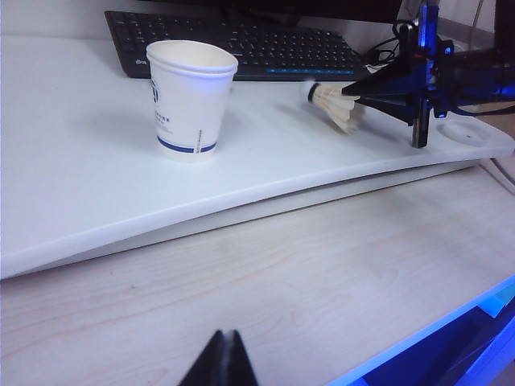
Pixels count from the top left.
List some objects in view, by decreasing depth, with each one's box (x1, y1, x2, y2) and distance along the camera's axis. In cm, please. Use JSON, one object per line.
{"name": "black keyboard", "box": [105, 11, 368, 81], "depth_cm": 60.5}
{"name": "white paper cup", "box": [146, 40, 237, 162], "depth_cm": 28.3}

